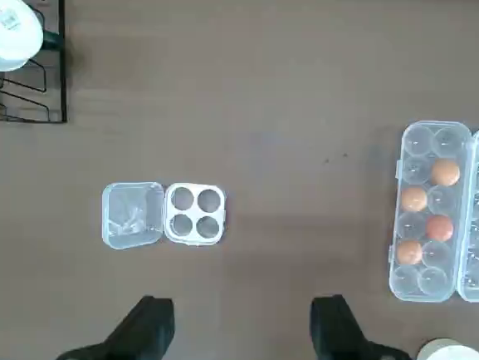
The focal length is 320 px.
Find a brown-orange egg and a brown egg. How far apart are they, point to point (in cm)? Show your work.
Brown-orange egg: pixel (440, 229), depth ≈ 53.4 cm
Brown egg: pixel (408, 249), depth ≈ 53.5 cm
Gap across the image ≈ 6.3 cm
Depth gap = 53.5 − 53.4 = 0.1 cm
Straight-line distance = √(gap across the image² + depth gap²) = √(6.3² + 0.1²) = 6.3 cm
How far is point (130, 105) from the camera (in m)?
0.57
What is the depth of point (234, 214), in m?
0.58
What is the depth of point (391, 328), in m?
0.59
